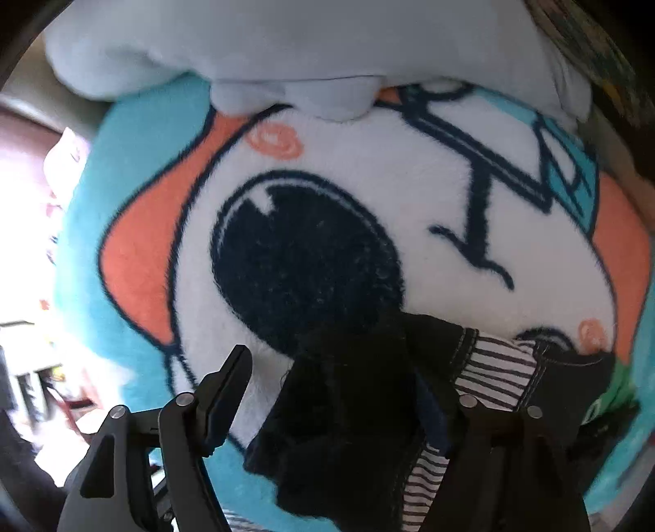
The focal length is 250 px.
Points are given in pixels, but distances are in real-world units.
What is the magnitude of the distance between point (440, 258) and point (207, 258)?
0.123 meters

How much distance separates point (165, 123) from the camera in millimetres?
134

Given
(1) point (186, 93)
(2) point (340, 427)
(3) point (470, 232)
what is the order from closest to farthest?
(2) point (340, 427)
(3) point (470, 232)
(1) point (186, 93)

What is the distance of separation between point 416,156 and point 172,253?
0.149 meters

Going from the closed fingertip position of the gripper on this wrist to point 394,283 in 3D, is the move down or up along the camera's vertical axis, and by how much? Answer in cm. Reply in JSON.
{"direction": "up", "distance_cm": 3.3}

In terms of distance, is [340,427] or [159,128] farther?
[159,128]

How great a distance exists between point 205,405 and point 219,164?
0.414 ft

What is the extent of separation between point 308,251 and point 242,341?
0.060 m

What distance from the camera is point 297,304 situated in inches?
4.86

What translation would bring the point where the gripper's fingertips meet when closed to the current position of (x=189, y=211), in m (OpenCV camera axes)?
(-0.081, -0.074, 0.002)

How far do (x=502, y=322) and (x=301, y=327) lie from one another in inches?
4.31

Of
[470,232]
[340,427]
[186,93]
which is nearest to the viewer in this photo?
[340,427]

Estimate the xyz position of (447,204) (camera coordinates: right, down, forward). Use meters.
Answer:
(0.063, -0.036, 0.114)

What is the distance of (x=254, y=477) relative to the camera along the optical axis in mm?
128

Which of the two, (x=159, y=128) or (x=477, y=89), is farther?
(x=159, y=128)

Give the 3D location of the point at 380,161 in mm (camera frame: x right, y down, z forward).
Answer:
(29, -59, 118)

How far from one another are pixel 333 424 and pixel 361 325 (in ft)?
0.164

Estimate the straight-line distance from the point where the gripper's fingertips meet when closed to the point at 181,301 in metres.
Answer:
0.088

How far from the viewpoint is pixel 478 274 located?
11.2 cm

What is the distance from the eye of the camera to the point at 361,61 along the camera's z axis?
0.079 meters

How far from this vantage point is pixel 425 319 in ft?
0.355

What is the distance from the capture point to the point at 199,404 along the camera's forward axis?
0.230ft

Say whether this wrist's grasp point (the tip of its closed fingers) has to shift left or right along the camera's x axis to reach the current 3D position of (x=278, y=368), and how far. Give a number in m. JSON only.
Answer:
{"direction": "left", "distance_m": 0.025}

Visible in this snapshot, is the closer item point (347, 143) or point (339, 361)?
point (339, 361)

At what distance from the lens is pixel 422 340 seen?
0.347 feet

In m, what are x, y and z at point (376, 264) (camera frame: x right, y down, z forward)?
(0.025, -0.005, 0.119)

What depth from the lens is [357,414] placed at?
3.53 inches
